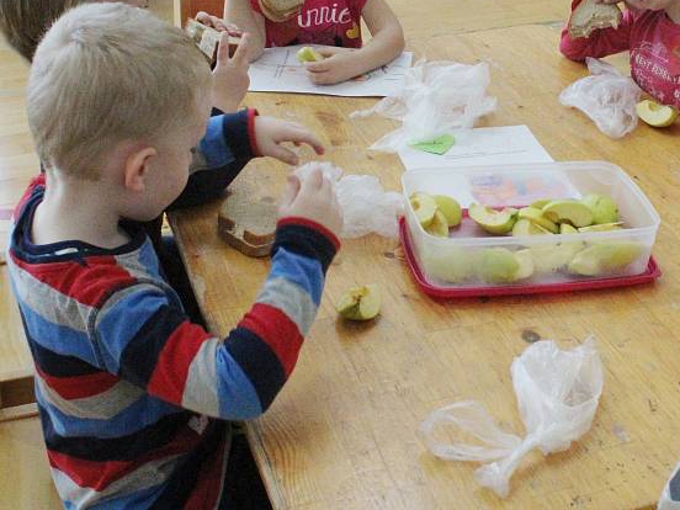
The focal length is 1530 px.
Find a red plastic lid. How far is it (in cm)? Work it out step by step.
Pixel: (521, 288)
Opposite edges: (410, 271), (652, 281)
Span in the image = sqrt((652 - 410)^2 + (281 - 271)^2) = 242 px
Physical span ≈ 26.7 cm
Depth = focal length * physical span / span in the image = 1530 * 26.7 / 242 = 168.8 cm
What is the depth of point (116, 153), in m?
1.51
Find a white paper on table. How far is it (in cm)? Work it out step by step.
Pixel: (498, 171)
Opposite edges: (400, 158), (567, 176)
Span in the image = sqrt((567 - 400)^2 + (176 - 158)^2) = 168 px
Physical span ≈ 20.4 cm
Depth = focal length * physical span / span in the image = 1530 * 20.4 / 168 = 185.8 cm
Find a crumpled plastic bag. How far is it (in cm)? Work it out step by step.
Pixel: (541, 412)
Opposite edges: (439, 457), (601, 365)
Span in the image = sqrt((601 - 439)^2 + (457 - 365)^2) = 186 px
Physical span ≈ 18.2 cm
Depth = focal length * physical span / span in the image = 1530 * 18.2 / 186 = 149.7 cm
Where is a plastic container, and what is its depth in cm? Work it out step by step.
Pixel: (545, 250)
Opposite edges: (402, 235), (655, 230)
Span in the image = sqrt((655 - 402)^2 + (235 - 230)^2) = 253 px
Physical span ≈ 28.2 cm
Depth = focal length * physical span / span in the image = 1530 * 28.2 / 253 = 170.5 cm
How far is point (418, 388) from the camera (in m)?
1.54
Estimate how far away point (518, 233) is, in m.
1.72
